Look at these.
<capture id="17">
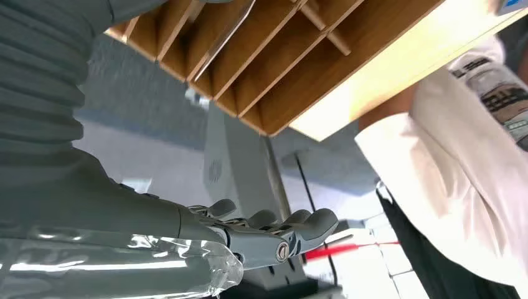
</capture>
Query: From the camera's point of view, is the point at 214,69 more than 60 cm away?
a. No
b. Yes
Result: a.
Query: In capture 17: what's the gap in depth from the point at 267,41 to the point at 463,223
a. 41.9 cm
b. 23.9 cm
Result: b.
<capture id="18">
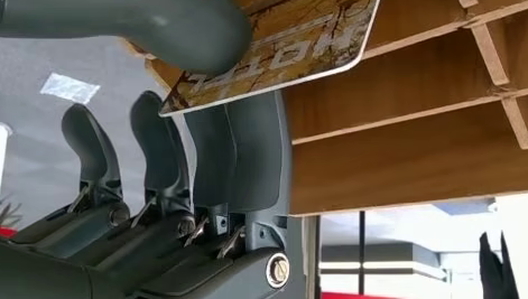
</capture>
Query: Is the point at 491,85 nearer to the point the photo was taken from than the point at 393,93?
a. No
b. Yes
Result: b.
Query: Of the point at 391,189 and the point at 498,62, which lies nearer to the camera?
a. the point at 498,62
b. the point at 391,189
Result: a.
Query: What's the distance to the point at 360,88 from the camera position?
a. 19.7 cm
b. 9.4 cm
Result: a.
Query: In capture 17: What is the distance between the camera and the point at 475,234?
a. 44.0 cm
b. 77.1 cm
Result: a.
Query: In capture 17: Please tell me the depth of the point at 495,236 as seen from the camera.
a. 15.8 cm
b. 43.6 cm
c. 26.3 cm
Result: b.
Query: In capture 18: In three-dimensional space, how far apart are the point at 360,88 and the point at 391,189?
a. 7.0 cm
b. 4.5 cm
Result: b.
